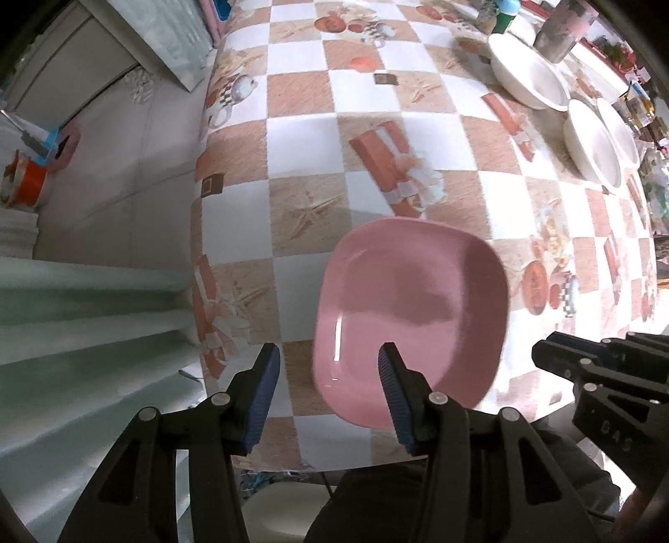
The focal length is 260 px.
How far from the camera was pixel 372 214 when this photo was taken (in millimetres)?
193

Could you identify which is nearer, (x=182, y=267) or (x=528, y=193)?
(x=528, y=193)

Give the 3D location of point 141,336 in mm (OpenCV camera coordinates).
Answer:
(-468, 131, 513)

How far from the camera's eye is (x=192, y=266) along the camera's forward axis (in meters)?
0.199

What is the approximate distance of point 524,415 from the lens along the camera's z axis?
0.181 meters

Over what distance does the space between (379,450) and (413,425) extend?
16.0 centimetres

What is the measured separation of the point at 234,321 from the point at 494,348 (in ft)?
0.646

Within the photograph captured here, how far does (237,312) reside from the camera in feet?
0.625

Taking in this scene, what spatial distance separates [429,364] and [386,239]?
0.100 m

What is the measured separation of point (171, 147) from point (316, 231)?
1.000m

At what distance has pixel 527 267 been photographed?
18.5 centimetres

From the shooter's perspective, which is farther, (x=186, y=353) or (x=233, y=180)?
(x=186, y=353)

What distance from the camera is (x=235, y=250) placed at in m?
0.191

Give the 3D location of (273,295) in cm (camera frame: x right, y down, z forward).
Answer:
(-4.1, 0.8, 19.1)

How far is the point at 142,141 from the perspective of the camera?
2.594ft

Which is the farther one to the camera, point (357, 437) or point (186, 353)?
point (186, 353)

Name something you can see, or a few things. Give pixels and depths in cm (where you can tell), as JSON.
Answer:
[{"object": "pink plate", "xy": [412, 317], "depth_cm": 18.1}, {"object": "orange tub", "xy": [23, 183]}, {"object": "metal cup", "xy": [558, 31]}, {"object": "worktop", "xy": [368, 125], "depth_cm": 19.3}]

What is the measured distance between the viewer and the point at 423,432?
6.3cm
